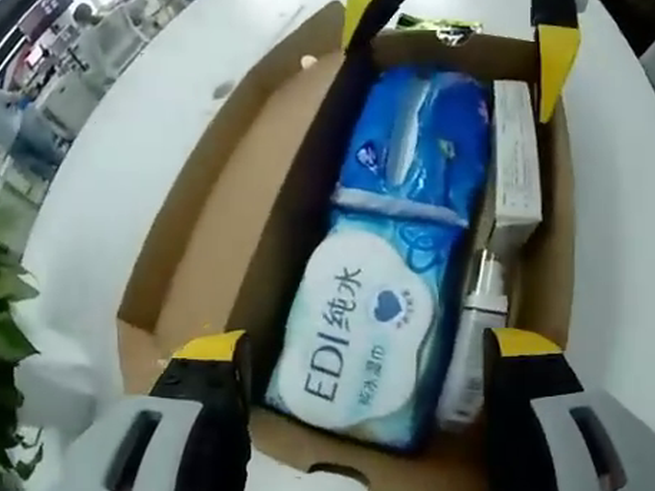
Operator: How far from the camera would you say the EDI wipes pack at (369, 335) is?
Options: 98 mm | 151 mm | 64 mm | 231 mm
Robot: 151 mm
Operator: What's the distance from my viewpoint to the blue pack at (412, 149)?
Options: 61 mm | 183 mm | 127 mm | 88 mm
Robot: 183 mm
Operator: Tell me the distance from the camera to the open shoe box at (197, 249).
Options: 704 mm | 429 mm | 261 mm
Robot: 261 mm
